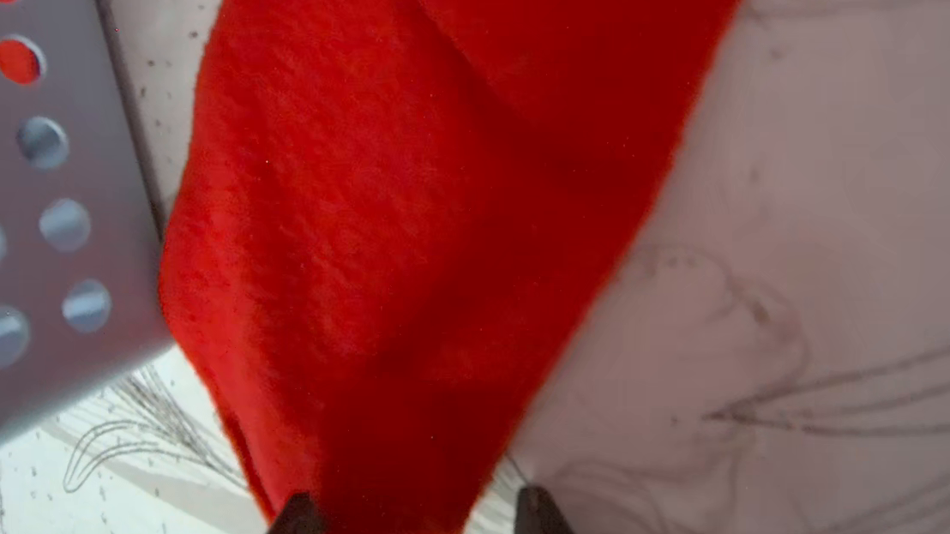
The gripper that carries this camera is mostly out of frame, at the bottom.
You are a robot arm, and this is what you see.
move needed by the fingertips to reach the plain red sock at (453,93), gripper frame
I need it in meters. Answer: 0.005 to the right / 0.063 up / 0.018 forward
